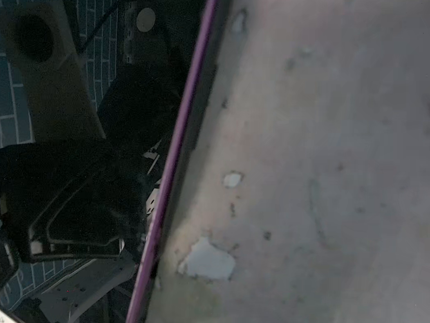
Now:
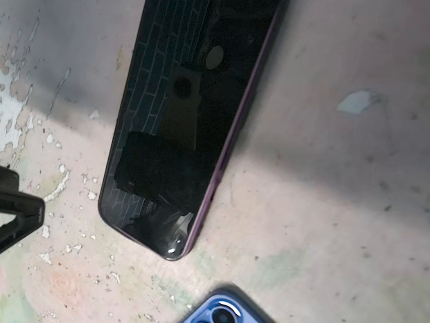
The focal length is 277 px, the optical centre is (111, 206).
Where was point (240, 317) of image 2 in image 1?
out of view
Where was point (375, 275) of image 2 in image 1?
out of view
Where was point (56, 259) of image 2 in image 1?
out of view
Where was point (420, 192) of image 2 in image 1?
out of view
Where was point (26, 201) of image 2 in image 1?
moved
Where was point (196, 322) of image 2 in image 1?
out of view
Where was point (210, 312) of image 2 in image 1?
out of view
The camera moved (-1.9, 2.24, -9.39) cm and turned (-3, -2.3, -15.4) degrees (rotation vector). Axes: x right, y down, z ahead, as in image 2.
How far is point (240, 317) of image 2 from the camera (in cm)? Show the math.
In image 1: out of view, so can't triangulate
Depth by eye ≈ 16.7 cm
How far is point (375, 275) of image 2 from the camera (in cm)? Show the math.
In image 1: out of view, so can't triangulate
Depth by eye ≈ 13.7 cm
